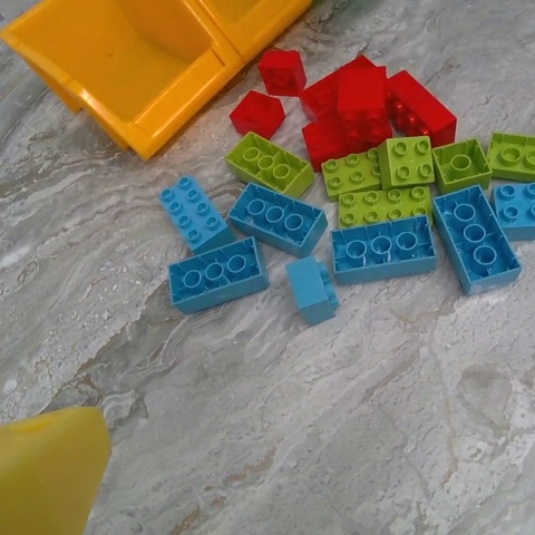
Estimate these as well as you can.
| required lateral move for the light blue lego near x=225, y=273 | left |
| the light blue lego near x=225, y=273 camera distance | 296 millimeters |
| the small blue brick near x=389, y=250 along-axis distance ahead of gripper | 184 millimeters |
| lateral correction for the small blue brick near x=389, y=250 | right |
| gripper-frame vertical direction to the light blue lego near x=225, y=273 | down |
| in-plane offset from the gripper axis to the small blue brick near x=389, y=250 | right 42 millimeters; down 36 millimeters |
